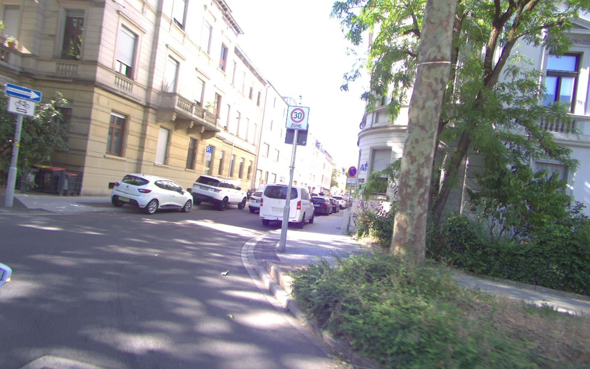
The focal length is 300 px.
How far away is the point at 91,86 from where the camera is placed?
1321 centimetres

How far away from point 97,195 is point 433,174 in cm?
1465

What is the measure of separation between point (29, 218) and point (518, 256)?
12385 mm

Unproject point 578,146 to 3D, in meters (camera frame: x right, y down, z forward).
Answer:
(9.52, -1.49, 10.24)

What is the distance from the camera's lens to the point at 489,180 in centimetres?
845

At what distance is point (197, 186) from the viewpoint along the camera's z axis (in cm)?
1735

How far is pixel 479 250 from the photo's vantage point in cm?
741

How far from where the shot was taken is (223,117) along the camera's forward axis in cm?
2459

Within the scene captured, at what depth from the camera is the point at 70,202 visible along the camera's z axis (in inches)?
451

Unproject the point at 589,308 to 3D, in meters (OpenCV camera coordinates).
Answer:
(5.72, 2.17, 5.92)

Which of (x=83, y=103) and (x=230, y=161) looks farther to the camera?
(x=230, y=161)

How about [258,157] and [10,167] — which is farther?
[258,157]

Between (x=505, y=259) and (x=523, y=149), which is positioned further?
(x=523, y=149)

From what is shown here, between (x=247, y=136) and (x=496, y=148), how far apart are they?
1001 inches

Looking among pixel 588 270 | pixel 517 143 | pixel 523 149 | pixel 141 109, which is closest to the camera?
pixel 588 270

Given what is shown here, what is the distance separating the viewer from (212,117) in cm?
2040

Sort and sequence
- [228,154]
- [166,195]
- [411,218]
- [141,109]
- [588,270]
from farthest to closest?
[228,154] > [141,109] > [166,195] > [588,270] > [411,218]

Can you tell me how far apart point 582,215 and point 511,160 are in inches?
92.8

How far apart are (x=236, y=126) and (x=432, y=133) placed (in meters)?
26.5

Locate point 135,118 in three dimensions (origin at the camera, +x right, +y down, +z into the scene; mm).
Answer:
(-8294, -3676, 15596)

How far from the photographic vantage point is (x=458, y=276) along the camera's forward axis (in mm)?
7244

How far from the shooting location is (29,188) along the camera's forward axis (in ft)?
37.0

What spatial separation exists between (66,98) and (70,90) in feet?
1.24
